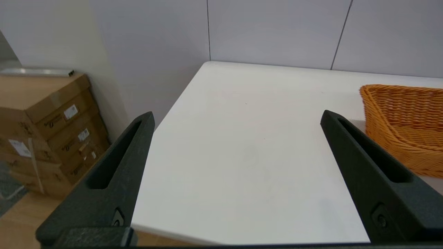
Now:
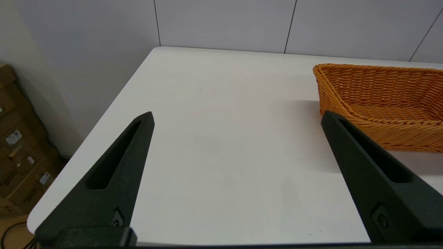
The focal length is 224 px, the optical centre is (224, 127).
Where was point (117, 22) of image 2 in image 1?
[175, 39]
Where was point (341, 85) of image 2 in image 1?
[390, 106]
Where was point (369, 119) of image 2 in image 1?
[418, 146]
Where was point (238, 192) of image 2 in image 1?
[277, 205]
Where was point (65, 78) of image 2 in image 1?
[127, 86]
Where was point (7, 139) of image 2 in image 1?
[78, 135]
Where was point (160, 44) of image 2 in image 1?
[210, 58]
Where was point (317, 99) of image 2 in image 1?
[363, 119]
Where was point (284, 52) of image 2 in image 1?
[331, 68]
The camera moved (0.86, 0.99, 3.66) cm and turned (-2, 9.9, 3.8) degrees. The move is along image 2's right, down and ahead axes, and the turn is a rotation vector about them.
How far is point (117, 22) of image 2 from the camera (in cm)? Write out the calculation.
In image 1: (175, 39)
Lens distortion: small
With the camera's turn undone = (175, 39) rotated by (2, -9.9, -3.8) degrees = (125, 29)
Shift in x = 125 − 117 = 8 px, too small to triangulate
Depth ≈ 67.8 cm
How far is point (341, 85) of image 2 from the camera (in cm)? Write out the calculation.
In image 1: (390, 106)
Lens distortion: small
With the camera's turn undone = (390, 106) rotated by (2, -9.9, -3.8) degrees = (335, 92)
Shift in y = 92 − 85 = 7 px, too small to triangulate
Depth ≈ 50.5 cm
